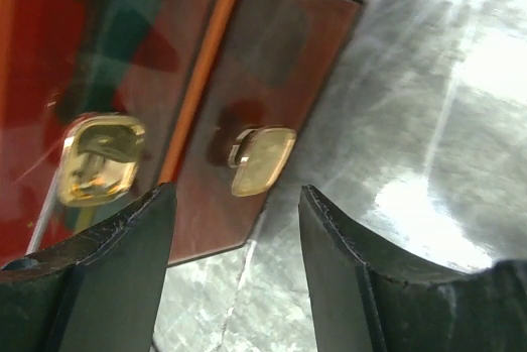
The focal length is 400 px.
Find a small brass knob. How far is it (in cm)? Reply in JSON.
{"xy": [260, 152], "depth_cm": 18.1}
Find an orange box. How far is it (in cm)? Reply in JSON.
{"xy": [77, 8], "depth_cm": 12.0}
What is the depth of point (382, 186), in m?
0.18
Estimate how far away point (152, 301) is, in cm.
11.6
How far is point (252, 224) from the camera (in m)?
0.24
